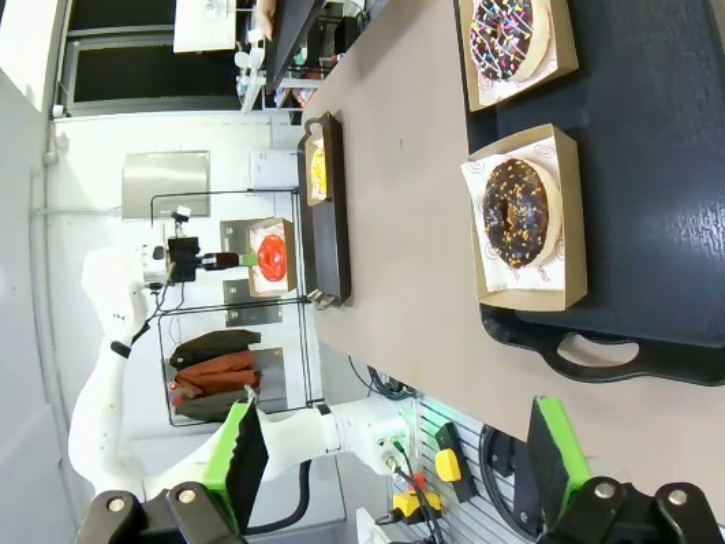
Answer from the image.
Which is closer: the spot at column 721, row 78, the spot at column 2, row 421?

spot at column 721, row 78

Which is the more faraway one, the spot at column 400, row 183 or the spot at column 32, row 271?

spot at column 32, row 271

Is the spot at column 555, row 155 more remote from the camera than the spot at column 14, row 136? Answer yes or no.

No.

